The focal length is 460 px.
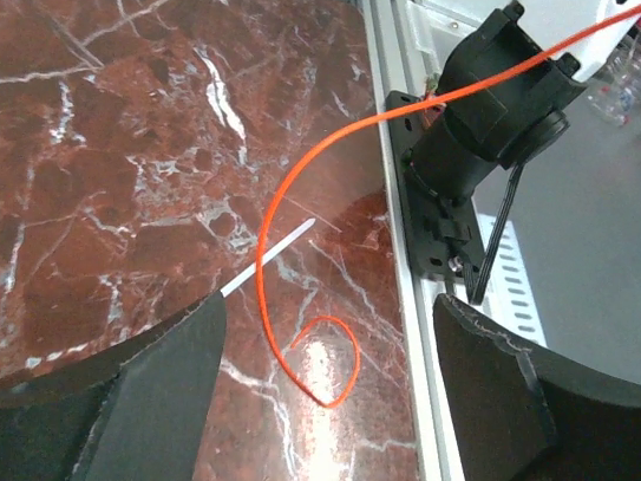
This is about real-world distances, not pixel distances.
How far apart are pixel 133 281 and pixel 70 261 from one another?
0.036 meters

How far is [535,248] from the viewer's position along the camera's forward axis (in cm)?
41.0

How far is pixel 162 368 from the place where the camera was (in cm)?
8.7

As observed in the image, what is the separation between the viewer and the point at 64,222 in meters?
0.269

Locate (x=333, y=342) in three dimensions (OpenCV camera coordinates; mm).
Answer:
(8, 65, 293)

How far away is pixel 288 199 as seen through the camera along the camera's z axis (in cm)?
34.0

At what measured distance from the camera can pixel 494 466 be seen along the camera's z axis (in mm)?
76

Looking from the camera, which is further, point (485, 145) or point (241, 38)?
point (241, 38)

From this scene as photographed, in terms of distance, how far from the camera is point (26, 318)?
23.7 centimetres

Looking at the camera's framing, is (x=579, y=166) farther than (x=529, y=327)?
Yes

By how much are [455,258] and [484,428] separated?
28.0 cm

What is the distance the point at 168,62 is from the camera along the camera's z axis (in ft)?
1.200

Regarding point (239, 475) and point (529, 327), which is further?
point (529, 327)

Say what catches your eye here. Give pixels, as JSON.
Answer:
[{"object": "zip tie", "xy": [294, 236]}]

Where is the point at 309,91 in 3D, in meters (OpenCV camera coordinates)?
(-0.009, -0.132, 0.411)

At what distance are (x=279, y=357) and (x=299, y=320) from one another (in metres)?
0.029

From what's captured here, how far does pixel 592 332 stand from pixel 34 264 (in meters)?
0.411

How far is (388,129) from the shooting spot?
419 mm
